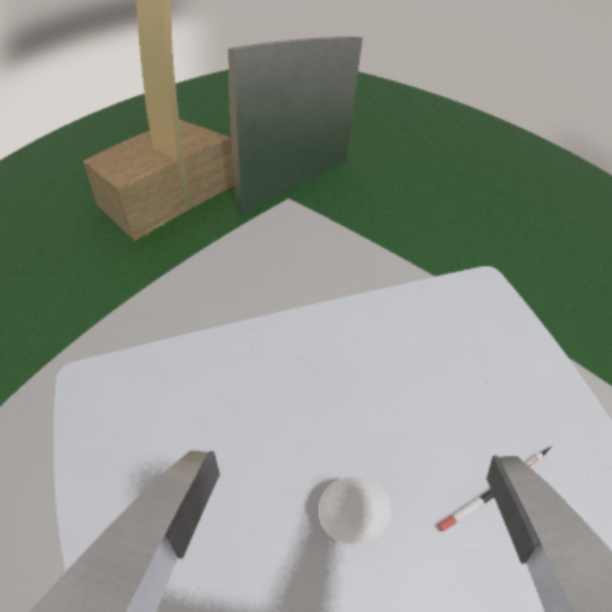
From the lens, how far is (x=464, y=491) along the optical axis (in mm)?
226

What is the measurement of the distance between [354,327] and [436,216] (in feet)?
5.836

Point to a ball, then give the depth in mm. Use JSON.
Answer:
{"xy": [354, 510], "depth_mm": 183}

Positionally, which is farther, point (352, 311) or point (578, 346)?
point (578, 346)

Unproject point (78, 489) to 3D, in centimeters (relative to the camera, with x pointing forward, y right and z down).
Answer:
(22.1, -18.5, 14.0)

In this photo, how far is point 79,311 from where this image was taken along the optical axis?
1.397m

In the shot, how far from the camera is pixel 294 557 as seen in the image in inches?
7.88

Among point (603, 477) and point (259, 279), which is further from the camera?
point (259, 279)

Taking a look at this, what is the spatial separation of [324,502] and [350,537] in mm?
27

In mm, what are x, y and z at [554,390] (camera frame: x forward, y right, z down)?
(279, 234, 82)

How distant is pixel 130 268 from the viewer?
1.570m

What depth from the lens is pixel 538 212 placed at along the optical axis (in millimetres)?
2033

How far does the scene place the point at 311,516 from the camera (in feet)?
0.721

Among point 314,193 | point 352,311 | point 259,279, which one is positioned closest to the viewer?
point 352,311

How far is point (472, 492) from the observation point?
224mm

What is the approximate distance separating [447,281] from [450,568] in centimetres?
28.7

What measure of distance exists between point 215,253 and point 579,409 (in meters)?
0.418

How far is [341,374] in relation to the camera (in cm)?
29.7

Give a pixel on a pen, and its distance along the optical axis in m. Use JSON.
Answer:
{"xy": [483, 499], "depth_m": 0.213}
